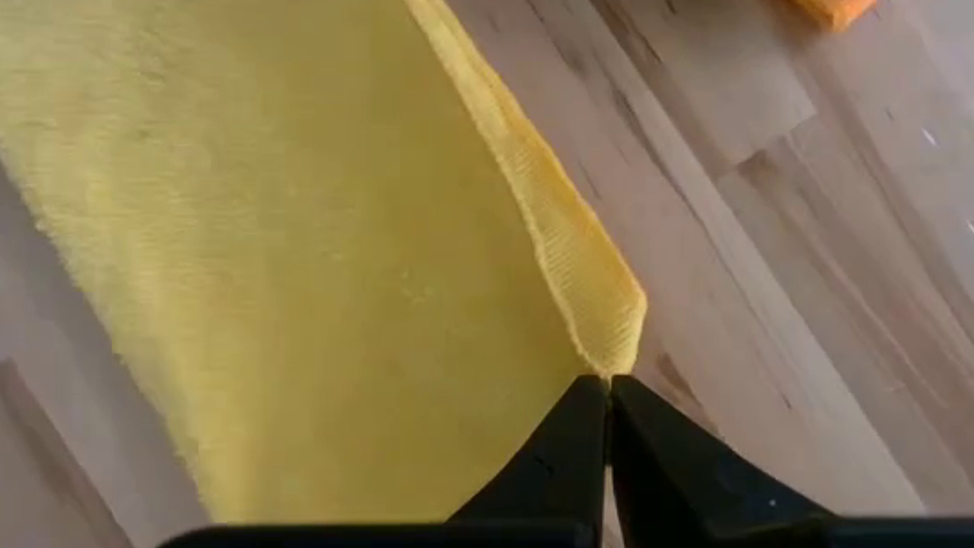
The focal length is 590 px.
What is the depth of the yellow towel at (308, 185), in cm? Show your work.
True size ≈ 13.9 cm
Edges: (98, 310), (493, 75)
Size in pixels = √((493 − 98)² + (310 − 75)²) = 460 px
Distance from the camera = focal length × true size ÷ size in pixels = 590 × 13.9 ÷ 460 = 17.8 cm
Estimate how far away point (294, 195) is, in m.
0.178
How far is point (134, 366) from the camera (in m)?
0.175
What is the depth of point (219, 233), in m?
0.177
